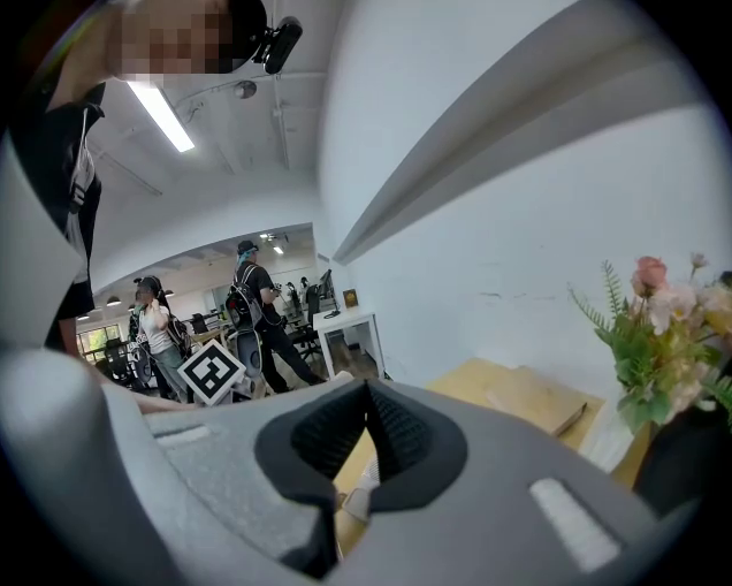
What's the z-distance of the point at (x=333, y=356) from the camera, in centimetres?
I'd say 264.2 centimetres.
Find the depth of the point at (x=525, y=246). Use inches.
Looks like 14.3 inches.
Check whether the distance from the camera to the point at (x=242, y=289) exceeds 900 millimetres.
yes
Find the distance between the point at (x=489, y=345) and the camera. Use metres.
0.538 metres from the camera.
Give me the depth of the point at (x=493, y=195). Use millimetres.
Estimated at 410 millimetres.
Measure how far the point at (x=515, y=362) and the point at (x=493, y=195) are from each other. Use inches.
Just about 20.8 inches.
